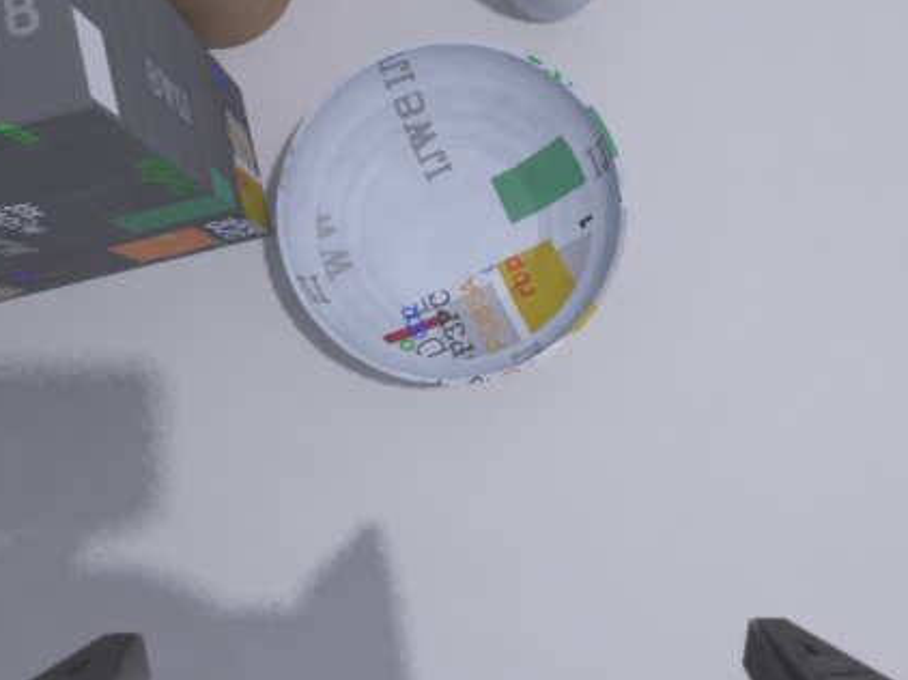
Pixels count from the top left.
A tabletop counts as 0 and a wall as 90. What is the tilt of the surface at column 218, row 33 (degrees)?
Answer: 86
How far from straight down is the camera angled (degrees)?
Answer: 5
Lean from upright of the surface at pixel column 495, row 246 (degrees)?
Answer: 90
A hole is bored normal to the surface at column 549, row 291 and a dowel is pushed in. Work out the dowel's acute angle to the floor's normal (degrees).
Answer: 39
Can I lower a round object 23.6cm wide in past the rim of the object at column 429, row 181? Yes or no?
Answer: no
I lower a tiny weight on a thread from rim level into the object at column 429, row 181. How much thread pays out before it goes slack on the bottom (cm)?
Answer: 3.6
